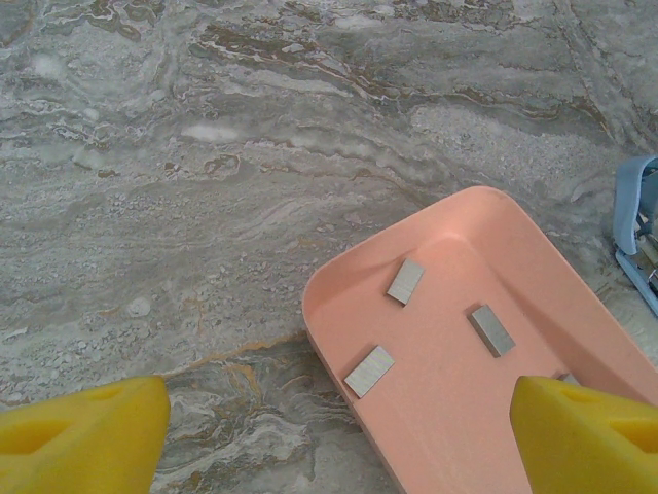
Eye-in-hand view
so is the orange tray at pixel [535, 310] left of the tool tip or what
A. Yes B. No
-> B
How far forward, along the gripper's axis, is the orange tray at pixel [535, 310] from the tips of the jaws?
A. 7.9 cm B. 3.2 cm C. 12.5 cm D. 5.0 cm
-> C
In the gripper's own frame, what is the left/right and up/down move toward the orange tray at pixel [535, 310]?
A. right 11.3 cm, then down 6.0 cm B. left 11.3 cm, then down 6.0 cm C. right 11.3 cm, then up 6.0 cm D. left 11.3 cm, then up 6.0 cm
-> A
